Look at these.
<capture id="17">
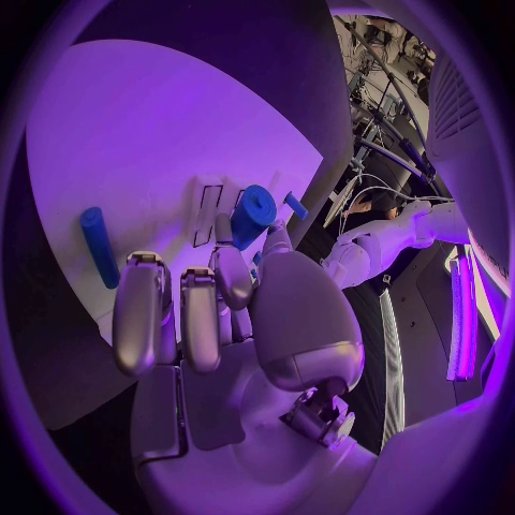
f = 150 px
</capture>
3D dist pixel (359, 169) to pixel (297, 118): 1.342 metres
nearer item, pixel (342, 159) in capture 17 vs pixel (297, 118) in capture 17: Pixel (297, 118) in capture 17
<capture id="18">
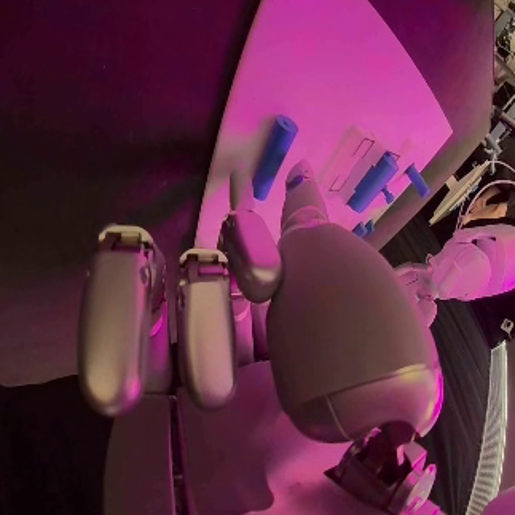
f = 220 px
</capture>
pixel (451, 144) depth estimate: 0.290 metres
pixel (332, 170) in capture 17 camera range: 0.379 metres
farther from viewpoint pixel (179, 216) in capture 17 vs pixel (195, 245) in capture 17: Pixel (195, 245) in capture 17
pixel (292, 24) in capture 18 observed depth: 0.077 metres
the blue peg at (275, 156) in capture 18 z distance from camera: 0.124 metres
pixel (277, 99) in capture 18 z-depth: 0.110 metres
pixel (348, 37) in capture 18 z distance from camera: 0.090 metres
